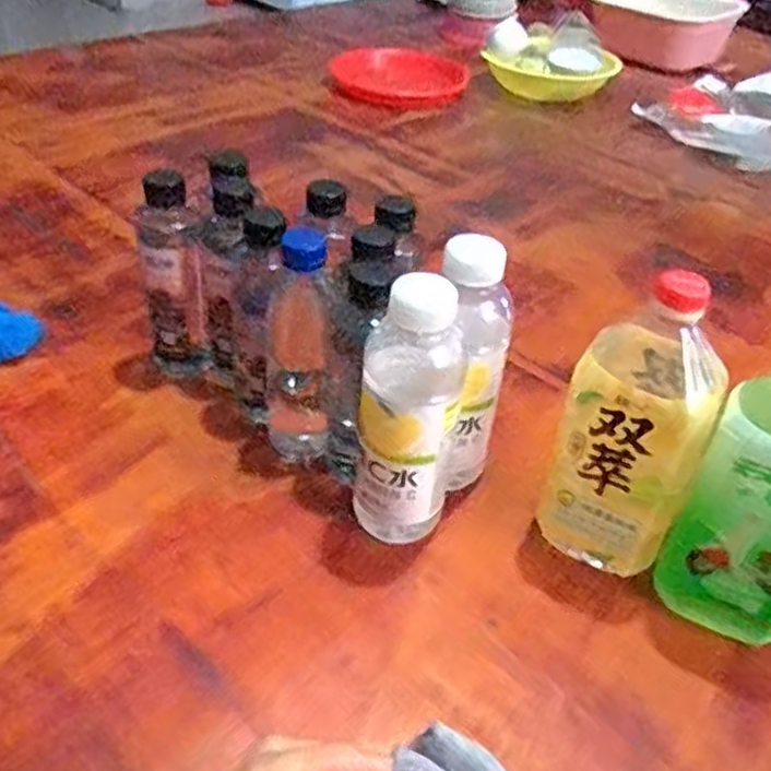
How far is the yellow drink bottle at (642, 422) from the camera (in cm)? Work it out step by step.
Edges: (694, 272), (577, 561)
True span ≈ 20.6 cm
Apparent span = sqrt((694 - 577)^2 + (561 - 272)^2) = 312 px
Focal length ≈ 780 px
Depth = focal length * true span / apparent span = 780 * 20.6 / 312 = 51.5 cm
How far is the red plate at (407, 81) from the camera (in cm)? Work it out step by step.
Edges: (328, 72), (469, 79)
True span ≈ 26.3 cm
Apparent span = sqrt((469 - 328)^2 + (79 - 72)^2) = 141 px
Depth = focal length * true span / apparent span = 780 * 26.3 / 141 = 145.5 cm
